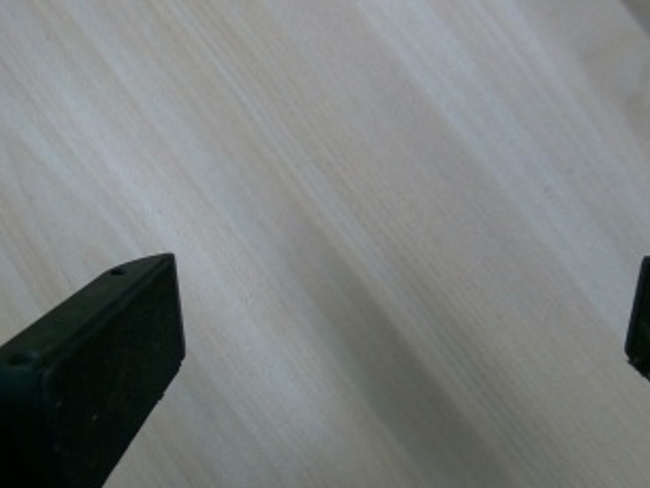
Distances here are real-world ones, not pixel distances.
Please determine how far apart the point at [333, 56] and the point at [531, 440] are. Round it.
approx. 15cm
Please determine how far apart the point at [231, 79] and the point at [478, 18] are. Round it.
approx. 9cm
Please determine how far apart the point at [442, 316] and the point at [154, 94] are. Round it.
approx. 12cm
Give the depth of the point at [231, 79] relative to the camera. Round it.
approx. 16cm
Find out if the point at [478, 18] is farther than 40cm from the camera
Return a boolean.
false
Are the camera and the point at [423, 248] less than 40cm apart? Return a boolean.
true
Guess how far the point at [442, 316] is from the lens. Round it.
approx. 15cm
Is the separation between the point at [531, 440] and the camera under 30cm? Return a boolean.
true
